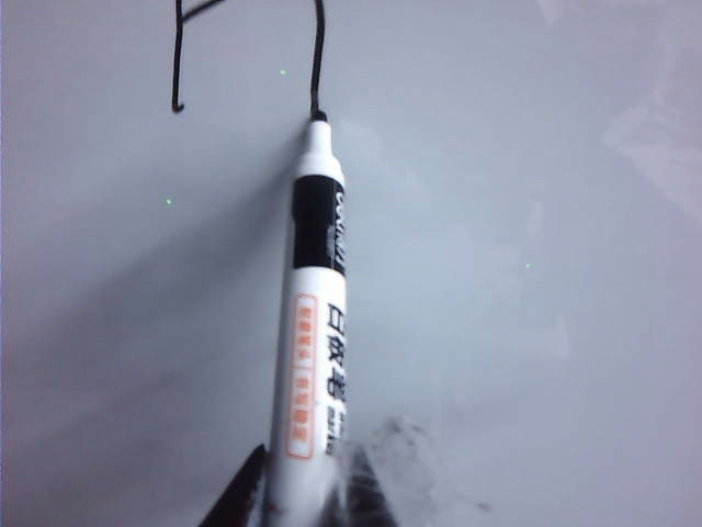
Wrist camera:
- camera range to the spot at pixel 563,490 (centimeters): 20
